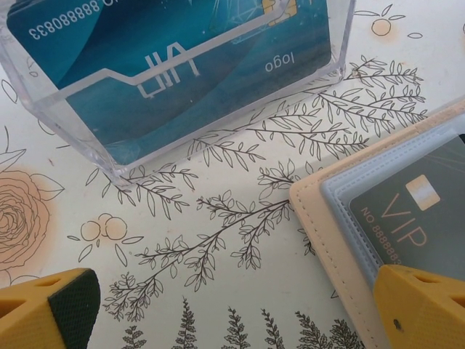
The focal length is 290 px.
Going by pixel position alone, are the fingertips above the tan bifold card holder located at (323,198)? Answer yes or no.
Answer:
no
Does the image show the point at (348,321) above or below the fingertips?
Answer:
below
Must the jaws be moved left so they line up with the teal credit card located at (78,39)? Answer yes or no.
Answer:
yes
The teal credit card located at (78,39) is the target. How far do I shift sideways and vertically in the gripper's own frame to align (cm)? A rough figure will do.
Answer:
5 to the left, 7 up
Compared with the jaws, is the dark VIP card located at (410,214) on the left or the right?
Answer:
right
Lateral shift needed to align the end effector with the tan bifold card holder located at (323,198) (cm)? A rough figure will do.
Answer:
3 to the right
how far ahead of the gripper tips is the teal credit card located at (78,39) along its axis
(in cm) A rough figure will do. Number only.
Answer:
2
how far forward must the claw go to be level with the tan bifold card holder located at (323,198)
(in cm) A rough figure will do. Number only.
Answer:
3
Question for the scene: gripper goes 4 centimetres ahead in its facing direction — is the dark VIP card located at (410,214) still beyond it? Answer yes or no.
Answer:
no
